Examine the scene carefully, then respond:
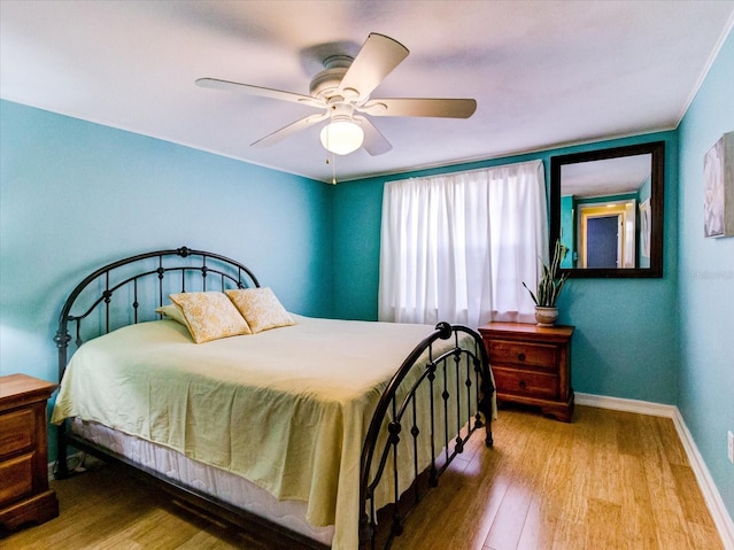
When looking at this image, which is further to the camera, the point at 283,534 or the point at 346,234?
the point at 346,234

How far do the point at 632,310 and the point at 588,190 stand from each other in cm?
111

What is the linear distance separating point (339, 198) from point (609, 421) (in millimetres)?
3640

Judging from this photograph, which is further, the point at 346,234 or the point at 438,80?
the point at 346,234

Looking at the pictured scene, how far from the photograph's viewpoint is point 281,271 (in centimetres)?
428

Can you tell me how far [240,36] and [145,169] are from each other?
1731 millimetres

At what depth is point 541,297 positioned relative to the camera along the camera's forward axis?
11.6ft

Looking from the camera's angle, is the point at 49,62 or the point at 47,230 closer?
the point at 49,62

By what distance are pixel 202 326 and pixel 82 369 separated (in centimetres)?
71

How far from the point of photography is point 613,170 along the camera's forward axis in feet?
11.2

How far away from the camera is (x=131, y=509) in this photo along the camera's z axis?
218 centimetres

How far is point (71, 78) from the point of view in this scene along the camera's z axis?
2.18 m

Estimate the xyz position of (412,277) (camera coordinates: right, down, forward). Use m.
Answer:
(0.51, 0.03, 4.40)

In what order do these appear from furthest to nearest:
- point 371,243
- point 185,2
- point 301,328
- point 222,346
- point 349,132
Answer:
1. point 371,243
2. point 301,328
3. point 222,346
4. point 349,132
5. point 185,2

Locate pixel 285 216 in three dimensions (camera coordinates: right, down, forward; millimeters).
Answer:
(-893, -641, 4314)

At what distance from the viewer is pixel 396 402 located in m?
1.73

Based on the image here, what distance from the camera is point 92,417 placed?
2.30 metres

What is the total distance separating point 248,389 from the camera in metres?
1.72

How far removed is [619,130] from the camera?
320 centimetres

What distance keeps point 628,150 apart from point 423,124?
181cm

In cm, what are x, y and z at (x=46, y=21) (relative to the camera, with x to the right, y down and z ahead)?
(-136, -108, 167)

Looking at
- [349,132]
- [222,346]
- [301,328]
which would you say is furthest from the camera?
[301,328]

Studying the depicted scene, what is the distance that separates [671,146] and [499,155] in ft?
4.43
